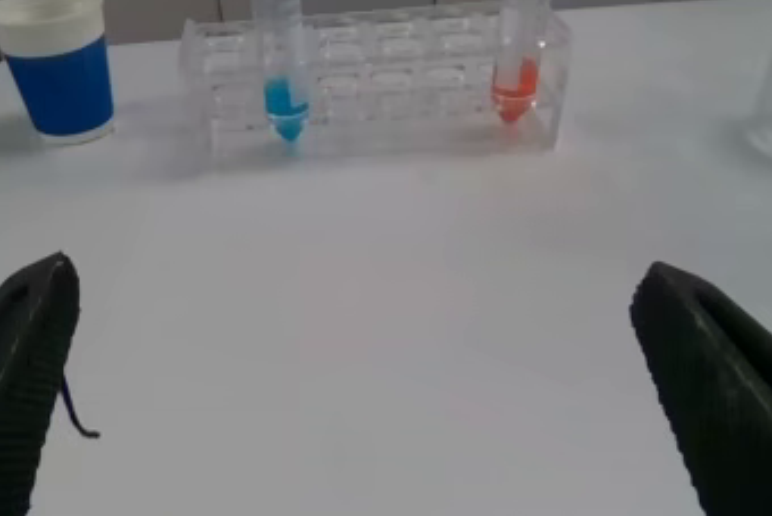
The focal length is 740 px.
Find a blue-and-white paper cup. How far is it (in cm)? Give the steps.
Position in the image: (69, 107)
Opposite edges: (9, 70), (106, 59)
Span in the image = √((106 - 9)² + (70 - 59)²) = 98 px
Physical span ≈ 6.5 cm
Distance = focal length × physical span / span in the image = 740 × 6.5 / 98 = 49.1 cm
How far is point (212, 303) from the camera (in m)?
0.382
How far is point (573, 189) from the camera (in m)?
0.438
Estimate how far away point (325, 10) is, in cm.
134.5
